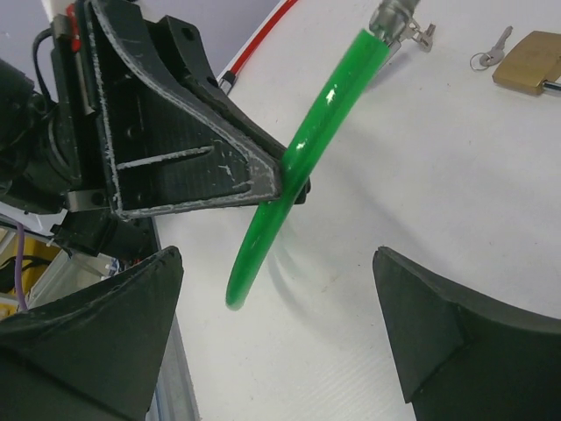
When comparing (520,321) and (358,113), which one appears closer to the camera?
(520,321)

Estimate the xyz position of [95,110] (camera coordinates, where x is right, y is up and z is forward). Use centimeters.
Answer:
(-8.5, 4.6, 15.3)

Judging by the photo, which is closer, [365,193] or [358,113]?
[365,193]

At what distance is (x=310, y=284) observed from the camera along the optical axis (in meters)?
0.332

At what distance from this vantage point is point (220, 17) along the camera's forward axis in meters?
0.713

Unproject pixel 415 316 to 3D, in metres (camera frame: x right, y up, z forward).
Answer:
(0.041, -0.032, 0.104)

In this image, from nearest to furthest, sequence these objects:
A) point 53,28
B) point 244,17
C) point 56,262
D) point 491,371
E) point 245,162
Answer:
1. point 491,371
2. point 245,162
3. point 53,28
4. point 244,17
5. point 56,262

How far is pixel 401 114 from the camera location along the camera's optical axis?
351 millimetres

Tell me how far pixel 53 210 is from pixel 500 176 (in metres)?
0.345

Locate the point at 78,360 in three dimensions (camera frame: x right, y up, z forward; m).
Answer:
(-0.043, -0.031, 0.072)

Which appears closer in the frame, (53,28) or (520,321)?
(520,321)

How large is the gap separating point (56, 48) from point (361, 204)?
264mm

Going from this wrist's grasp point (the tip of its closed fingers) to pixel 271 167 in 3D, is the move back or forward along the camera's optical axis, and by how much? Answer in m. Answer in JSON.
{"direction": "back", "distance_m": 0.028}

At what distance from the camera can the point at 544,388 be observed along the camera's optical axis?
57 millimetres

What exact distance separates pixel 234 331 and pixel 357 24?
0.433m

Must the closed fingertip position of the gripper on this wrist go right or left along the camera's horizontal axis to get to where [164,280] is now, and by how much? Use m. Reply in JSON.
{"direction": "left", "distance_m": 0.041}

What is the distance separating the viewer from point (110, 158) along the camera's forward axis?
15.0 centimetres

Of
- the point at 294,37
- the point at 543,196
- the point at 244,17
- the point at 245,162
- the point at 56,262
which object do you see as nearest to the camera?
the point at 245,162

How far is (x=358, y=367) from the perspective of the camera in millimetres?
268

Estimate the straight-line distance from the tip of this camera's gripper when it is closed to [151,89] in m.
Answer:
0.092

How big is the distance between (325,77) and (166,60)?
330mm

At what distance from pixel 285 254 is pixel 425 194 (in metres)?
0.155

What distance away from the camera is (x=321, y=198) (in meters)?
0.372

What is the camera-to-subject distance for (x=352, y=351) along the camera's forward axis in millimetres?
276

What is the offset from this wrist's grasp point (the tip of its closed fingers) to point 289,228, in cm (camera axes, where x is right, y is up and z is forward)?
(1.0, 0.0, 23.4)

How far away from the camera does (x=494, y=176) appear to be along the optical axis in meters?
0.264
